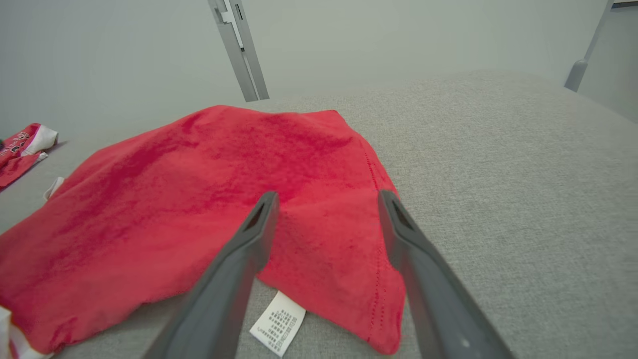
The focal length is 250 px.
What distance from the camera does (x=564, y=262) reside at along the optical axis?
151mm

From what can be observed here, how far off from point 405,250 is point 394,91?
0.347m

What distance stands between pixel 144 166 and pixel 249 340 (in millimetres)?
184

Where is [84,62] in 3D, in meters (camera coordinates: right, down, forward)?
(-0.677, -0.340, 0.677)

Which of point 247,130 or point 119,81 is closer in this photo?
point 247,130

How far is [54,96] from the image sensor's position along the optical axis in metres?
0.736

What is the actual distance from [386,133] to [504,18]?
2.134 feet

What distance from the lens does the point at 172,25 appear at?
63.0 centimetres

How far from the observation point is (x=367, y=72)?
0.711 meters

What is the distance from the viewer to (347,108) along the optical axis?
34.4 cm

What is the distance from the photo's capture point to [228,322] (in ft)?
0.198

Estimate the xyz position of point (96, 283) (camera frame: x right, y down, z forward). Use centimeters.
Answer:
(-16.8, 7.9, 17.9)

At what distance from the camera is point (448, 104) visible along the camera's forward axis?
1.033 feet

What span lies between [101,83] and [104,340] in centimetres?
85.7

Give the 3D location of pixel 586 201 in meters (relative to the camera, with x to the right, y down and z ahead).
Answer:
(0.208, 0.017, 0.180)

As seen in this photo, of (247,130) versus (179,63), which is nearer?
(247,130)

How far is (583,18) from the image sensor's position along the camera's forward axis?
611 mm

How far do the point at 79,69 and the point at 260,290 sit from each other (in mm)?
934

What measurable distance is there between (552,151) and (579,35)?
757 mm

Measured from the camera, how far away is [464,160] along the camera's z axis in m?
0.229

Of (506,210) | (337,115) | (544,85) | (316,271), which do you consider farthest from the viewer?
(544,85)

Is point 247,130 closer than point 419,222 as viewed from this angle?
No

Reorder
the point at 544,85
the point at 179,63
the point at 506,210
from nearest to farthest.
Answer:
the point at 506,210, the point at 544,85, the point at 179,63
